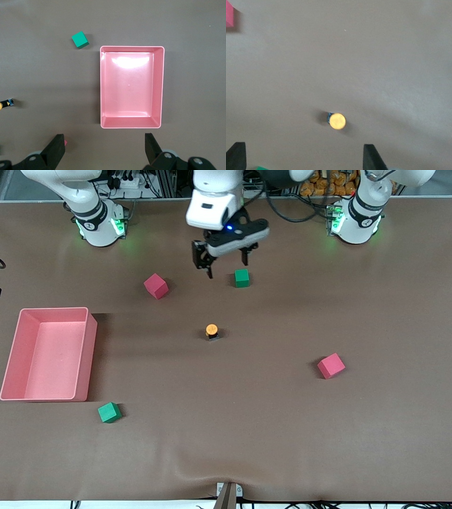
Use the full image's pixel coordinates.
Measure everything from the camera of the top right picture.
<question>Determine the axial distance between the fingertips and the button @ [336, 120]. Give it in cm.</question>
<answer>32 cm</answer>
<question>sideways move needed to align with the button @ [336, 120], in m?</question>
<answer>Right by 0.06 m</answer>
